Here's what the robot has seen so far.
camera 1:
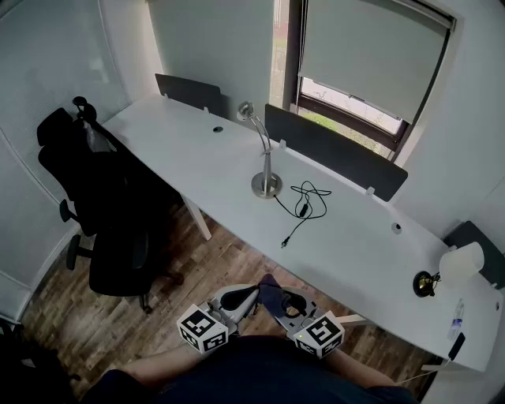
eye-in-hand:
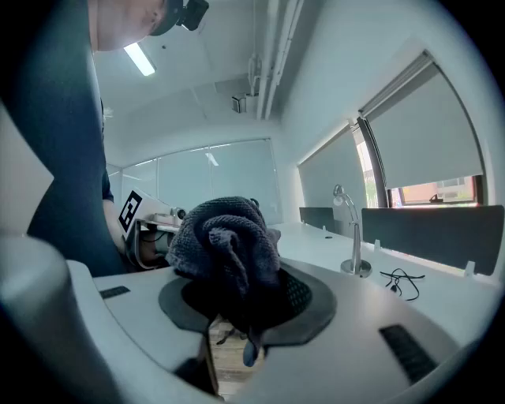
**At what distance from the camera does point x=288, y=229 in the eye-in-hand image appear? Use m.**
1.51

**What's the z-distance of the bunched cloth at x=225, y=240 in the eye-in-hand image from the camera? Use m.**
0.07

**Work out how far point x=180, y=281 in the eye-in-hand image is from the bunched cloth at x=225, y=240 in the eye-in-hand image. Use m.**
0.04

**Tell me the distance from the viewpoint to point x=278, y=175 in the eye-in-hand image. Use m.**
2.13

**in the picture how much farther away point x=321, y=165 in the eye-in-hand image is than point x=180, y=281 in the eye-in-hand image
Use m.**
1.30

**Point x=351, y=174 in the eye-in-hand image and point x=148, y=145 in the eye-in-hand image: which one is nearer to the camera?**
point x=351, y=174 in the eye-in-hand image

